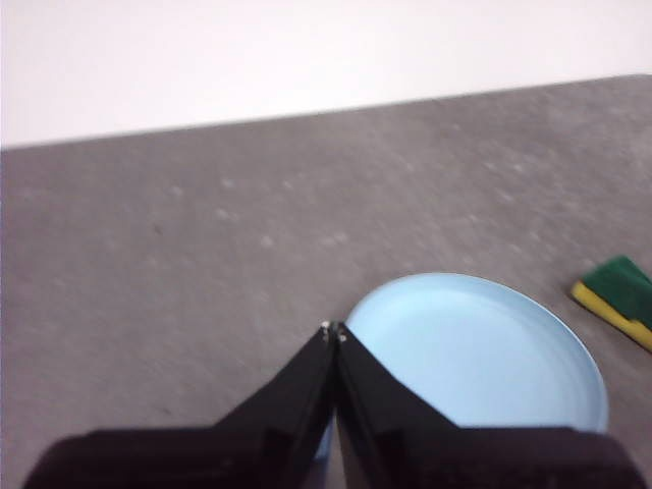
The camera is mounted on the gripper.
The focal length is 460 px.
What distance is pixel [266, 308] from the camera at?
I'd estimate 44.7 centimetres.
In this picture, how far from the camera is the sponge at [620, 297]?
43.9 centimetres, roughly.
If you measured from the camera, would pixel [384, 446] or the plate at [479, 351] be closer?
Pretty sure it's pixel [384, 446].
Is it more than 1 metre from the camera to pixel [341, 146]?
No.
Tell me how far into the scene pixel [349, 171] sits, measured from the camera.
Roughly 66.5 centimetres from the viewpoint.
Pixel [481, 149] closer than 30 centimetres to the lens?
No.
